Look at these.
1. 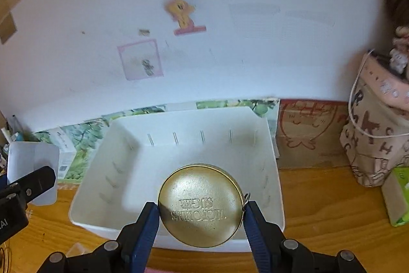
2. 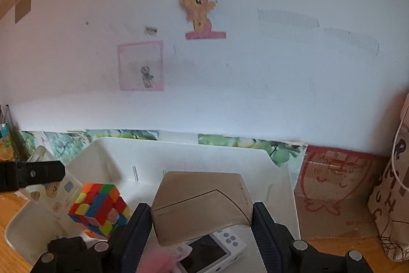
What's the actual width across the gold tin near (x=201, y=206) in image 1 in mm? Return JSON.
{"answer_mm": 50}
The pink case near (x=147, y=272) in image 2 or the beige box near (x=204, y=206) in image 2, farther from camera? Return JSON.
{"answer": "pink case"}
